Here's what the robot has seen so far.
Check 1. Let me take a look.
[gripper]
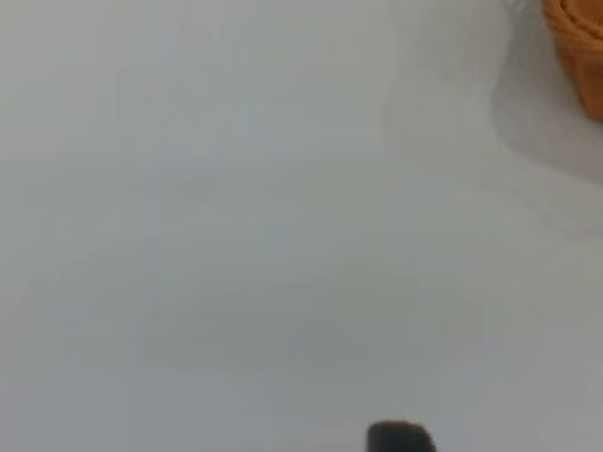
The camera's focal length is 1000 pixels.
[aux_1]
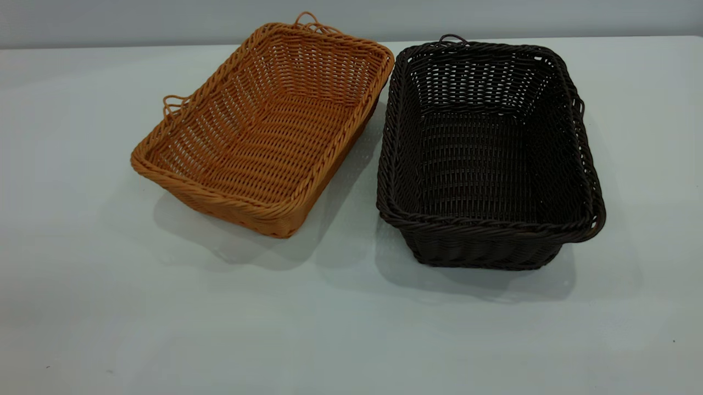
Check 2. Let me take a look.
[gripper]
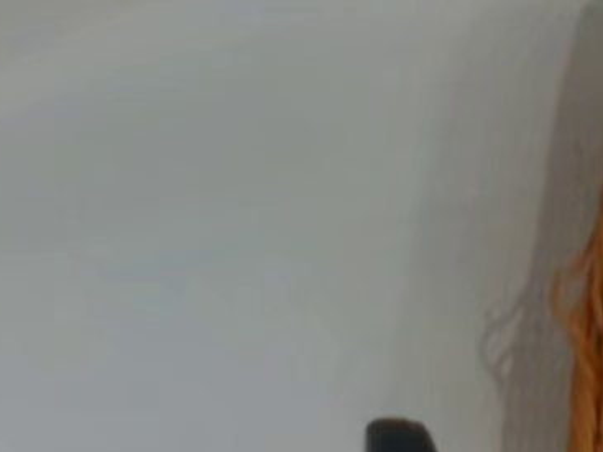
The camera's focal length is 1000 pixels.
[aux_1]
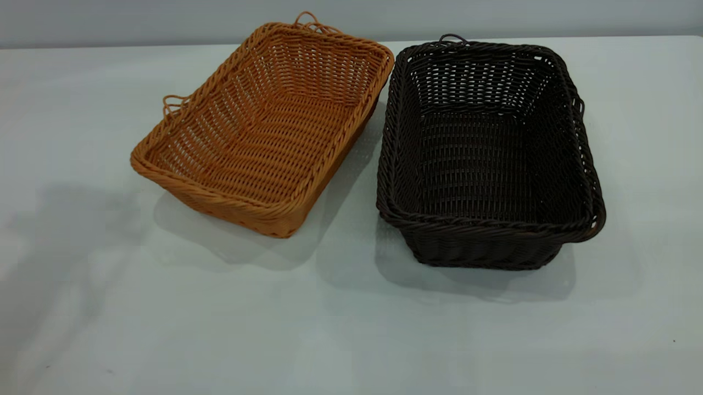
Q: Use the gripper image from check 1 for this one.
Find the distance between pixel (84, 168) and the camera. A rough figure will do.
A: 56 centimeters.
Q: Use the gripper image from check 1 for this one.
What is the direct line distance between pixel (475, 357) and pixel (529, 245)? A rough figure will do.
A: 7 centimeters.
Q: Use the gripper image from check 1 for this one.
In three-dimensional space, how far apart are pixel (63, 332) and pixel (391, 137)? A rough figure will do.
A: 21 centimeters.
